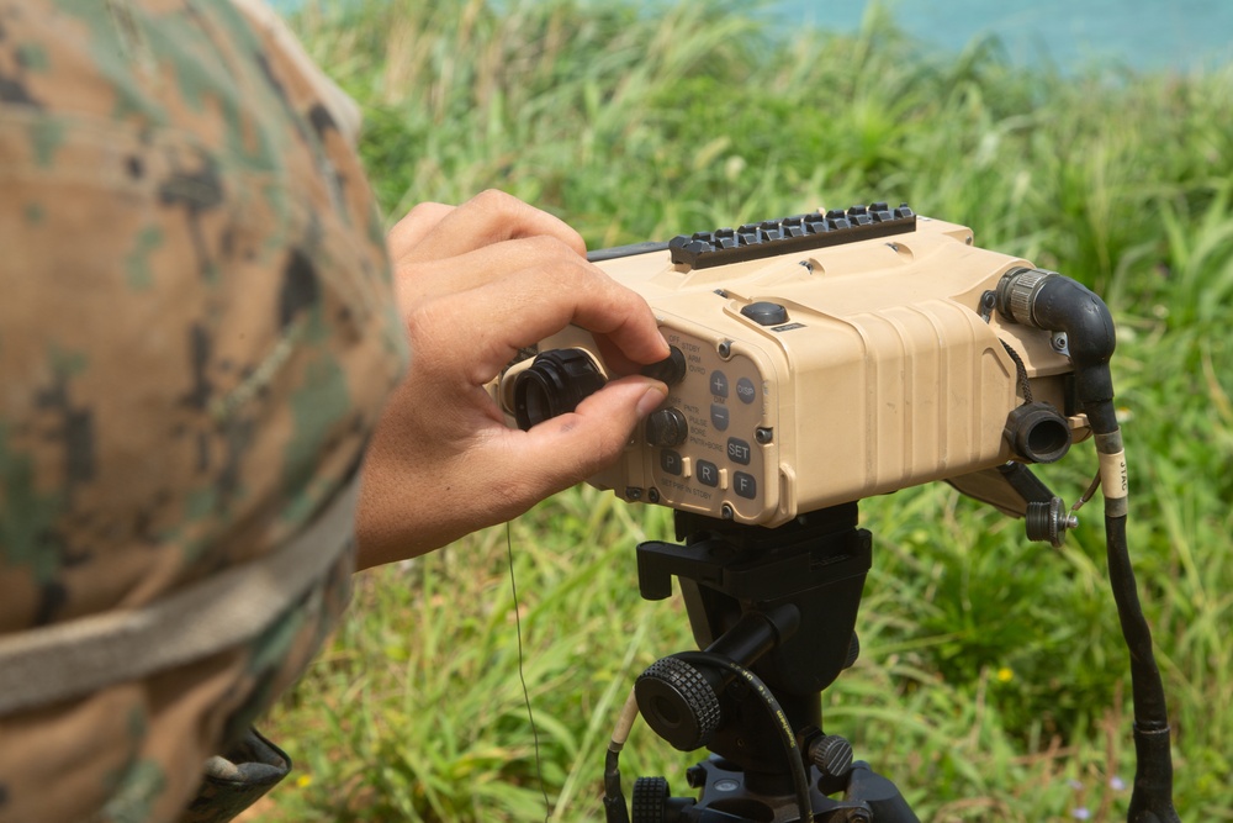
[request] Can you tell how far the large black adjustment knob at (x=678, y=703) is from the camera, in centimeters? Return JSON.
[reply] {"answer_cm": 84.4}
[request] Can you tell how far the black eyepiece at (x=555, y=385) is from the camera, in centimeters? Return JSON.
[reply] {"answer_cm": 84.0}
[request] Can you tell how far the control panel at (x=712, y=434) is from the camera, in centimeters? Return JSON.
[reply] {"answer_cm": 82.1}
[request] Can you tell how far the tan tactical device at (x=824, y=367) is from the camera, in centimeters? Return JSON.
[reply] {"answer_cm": 80.3}
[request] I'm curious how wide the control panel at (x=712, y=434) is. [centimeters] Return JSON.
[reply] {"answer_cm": 6.4}
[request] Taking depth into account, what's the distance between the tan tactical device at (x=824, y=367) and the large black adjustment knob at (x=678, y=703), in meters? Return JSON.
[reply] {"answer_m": 0.149}
